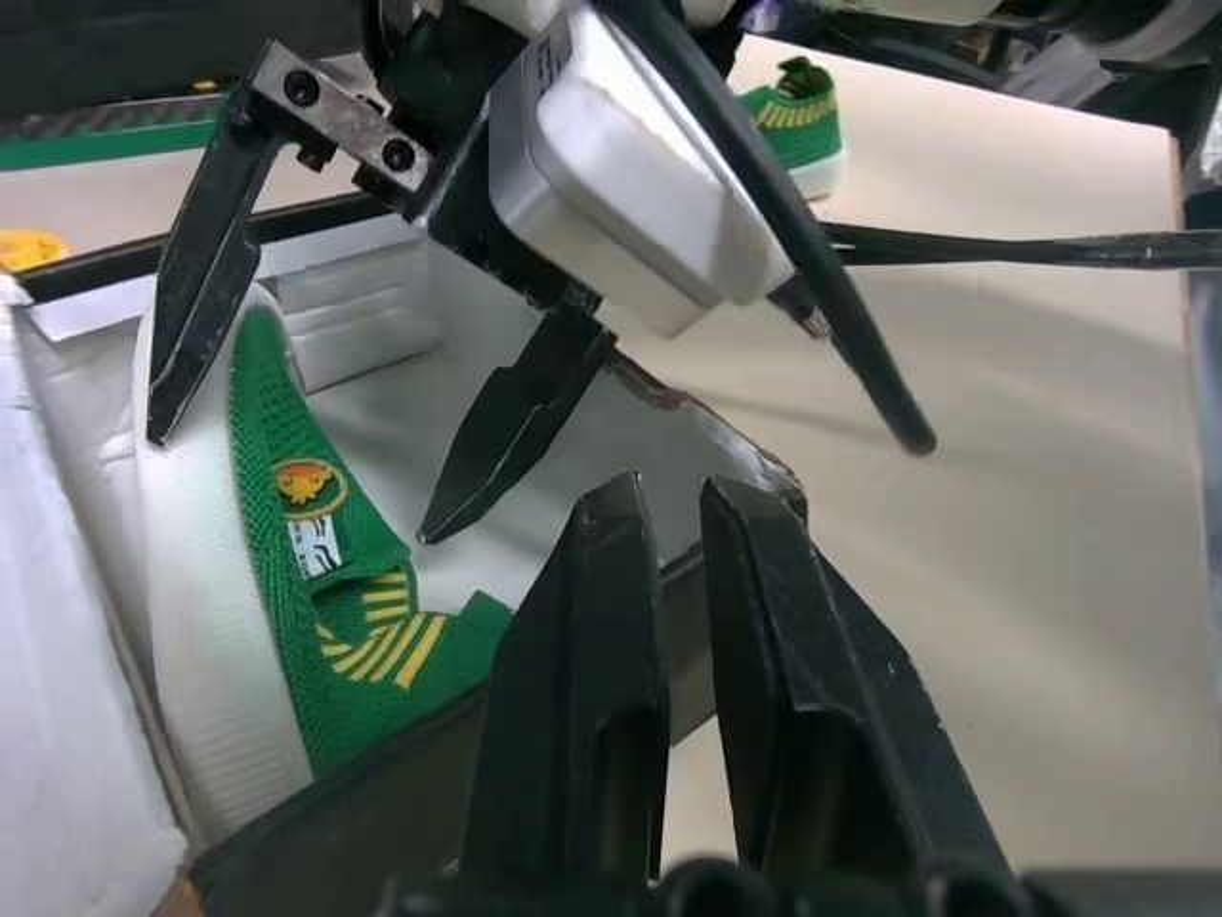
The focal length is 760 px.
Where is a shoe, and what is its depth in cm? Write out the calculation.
Position in the image: (795, 113)
Endpoints: (780, 80), (841, 170)
Apparent size = √((841 − 780)² + (170 − 80)²) = 109 px
Physical size ≈ 6.0 cm
Depth = focal length × physical size / apparent size = 760 × 6.0 / 109 = 41.8 cm
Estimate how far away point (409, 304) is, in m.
0.258
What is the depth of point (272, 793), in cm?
12.2
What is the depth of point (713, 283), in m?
0.104
